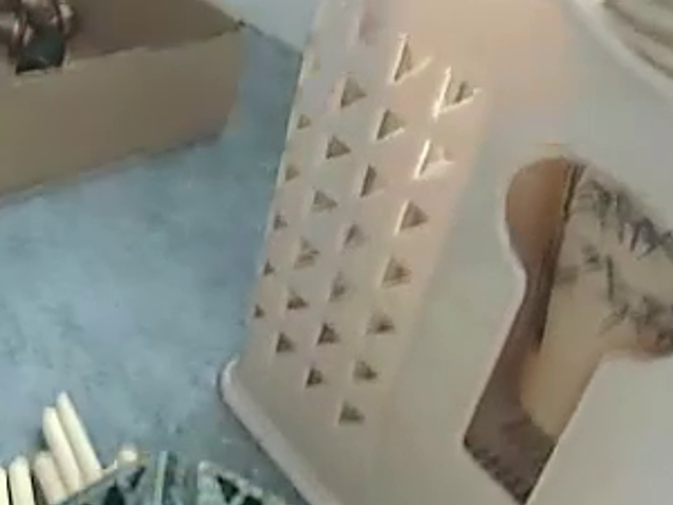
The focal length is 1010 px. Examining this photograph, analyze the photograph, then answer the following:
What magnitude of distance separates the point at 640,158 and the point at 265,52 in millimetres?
389

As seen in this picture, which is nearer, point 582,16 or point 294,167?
point 582,16

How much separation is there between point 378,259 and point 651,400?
77 mm

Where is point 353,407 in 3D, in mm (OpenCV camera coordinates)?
(5, 42, 271)

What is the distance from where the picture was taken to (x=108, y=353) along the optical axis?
318mm

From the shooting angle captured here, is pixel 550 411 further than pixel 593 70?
Yes

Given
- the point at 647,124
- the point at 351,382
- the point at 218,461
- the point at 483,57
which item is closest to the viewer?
the point at 647,124

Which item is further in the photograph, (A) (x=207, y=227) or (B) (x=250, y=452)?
(A) (x=207, y=227)

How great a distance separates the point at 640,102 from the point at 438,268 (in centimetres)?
6.5

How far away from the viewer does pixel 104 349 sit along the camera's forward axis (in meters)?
0.32

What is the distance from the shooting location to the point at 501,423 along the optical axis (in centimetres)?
23.7

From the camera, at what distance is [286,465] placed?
0.29 meters

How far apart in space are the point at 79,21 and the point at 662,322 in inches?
14.65

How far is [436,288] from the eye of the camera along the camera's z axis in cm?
23.7

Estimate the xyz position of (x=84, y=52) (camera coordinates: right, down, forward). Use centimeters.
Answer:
(-12.3, -9.7, 48.6)

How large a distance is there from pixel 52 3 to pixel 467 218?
31.7 centimetres

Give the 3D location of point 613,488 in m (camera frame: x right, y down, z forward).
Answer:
(0.056, 0.048, 0.211)

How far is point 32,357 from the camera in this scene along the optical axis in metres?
0.31

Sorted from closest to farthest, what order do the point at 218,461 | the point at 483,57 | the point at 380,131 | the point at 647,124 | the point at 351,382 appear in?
the point at 647,124, the point at 483,57, the point at 380,131, the point at 351,382, the point at 218,461

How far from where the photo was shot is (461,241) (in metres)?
0.23

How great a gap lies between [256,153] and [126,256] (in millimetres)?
109

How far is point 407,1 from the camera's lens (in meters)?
0.23

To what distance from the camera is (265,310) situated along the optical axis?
0.29m
